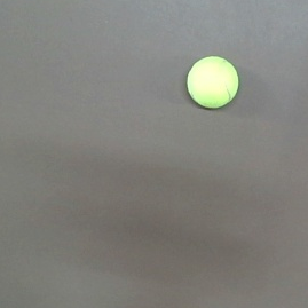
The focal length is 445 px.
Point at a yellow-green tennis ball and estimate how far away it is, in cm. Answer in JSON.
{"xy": [213, 83], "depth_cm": 55.7}
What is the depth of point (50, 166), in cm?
63.3
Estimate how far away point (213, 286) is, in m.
0.676
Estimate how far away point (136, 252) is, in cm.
66.2
